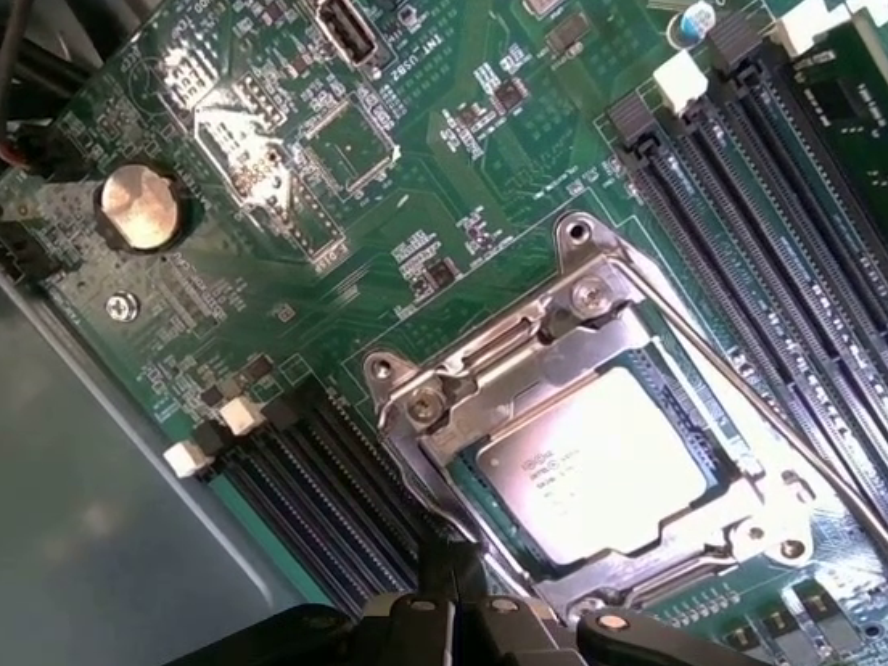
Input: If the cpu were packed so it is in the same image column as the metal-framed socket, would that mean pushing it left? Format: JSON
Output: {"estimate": "yes"}
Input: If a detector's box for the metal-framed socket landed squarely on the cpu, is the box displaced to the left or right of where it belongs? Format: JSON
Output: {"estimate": "right"}
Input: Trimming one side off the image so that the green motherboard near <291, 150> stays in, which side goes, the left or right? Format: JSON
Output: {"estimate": "right"}
